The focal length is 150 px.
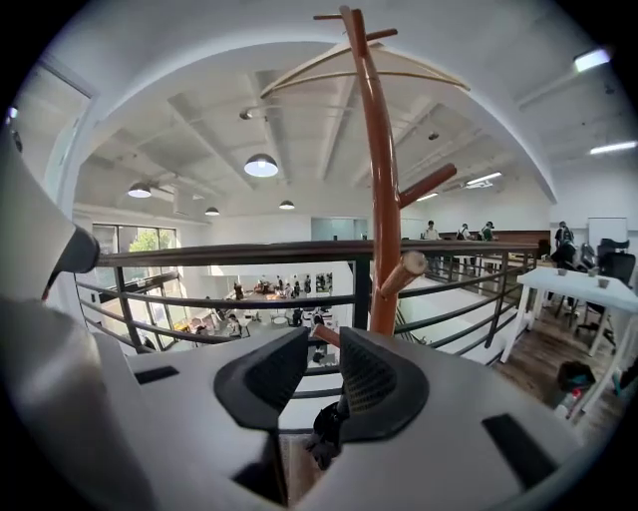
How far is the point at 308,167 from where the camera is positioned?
207.76 inches

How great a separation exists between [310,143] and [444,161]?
14.711 ft

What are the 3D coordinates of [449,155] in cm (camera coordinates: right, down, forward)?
(398.9, -320.7, 341.3)

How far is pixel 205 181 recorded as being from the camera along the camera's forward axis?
4.61 metres

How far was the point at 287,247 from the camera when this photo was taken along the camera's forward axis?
0.51 metres

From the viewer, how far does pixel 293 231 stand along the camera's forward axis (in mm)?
6653

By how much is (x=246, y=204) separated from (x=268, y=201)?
3.301ft

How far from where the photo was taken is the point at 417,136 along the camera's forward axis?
9.838 ft

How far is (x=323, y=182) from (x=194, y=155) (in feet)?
16.39

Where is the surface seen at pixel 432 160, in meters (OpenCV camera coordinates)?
(3.606, -3.184, 3.855)

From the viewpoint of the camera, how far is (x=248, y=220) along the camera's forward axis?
632.7cm

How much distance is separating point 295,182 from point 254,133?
3.27 m

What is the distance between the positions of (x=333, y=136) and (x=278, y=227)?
4.28m

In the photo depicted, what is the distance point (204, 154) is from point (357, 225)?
6.48 m

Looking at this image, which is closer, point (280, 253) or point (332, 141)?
point (280, 253)

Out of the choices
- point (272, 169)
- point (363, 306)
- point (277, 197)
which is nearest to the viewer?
point (363, 306)

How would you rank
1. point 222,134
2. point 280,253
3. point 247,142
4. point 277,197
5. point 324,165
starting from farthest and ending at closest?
1. point 277,197
2. point 324,165
3. point 247,142
4. point 222,134
5. point 280,253

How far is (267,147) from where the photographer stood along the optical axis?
3736mm

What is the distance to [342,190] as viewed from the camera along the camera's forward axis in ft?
21.66

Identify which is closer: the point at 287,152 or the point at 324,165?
the point at 287,152

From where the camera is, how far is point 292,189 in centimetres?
630.3

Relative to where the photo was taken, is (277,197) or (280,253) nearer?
(280,253)

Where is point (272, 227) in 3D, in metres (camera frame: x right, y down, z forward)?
(-2.246, -1.330, 6.542)
